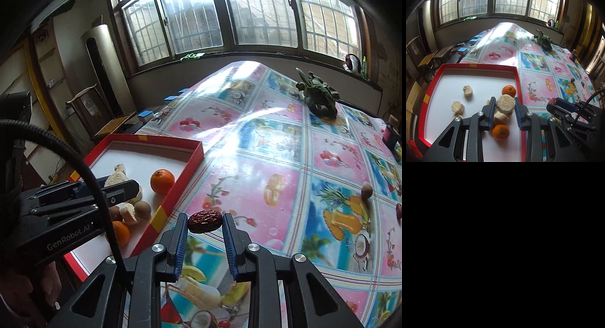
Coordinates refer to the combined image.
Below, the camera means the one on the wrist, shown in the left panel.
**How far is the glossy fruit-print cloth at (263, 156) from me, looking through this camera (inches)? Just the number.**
9.4

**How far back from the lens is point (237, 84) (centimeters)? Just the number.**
38.2

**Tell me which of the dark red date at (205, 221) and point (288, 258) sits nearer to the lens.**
point (288, 258)

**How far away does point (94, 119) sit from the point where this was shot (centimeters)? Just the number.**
131.3

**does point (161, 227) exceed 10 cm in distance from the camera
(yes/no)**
yes

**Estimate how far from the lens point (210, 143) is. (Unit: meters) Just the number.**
0.291

